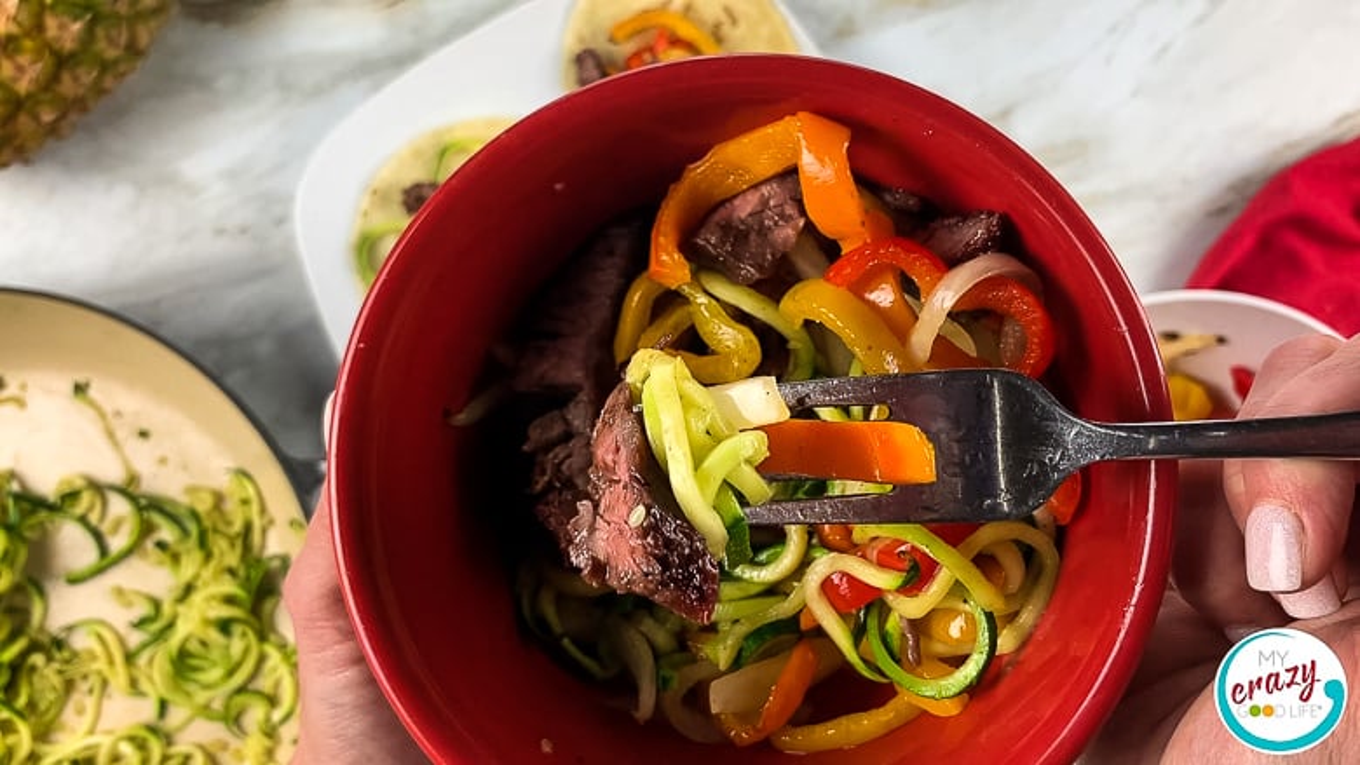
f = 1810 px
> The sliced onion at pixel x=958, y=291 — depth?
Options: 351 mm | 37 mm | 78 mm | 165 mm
351 mm
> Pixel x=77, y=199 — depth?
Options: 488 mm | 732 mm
488 mm
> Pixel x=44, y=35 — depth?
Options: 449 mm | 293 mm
449 mm
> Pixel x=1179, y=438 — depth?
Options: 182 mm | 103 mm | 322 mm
322 mm
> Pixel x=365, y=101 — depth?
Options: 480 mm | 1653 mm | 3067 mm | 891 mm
480 mm
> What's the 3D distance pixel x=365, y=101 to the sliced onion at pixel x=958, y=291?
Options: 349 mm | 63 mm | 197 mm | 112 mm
197 mm
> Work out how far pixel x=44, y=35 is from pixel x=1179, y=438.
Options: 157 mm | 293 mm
293 mm
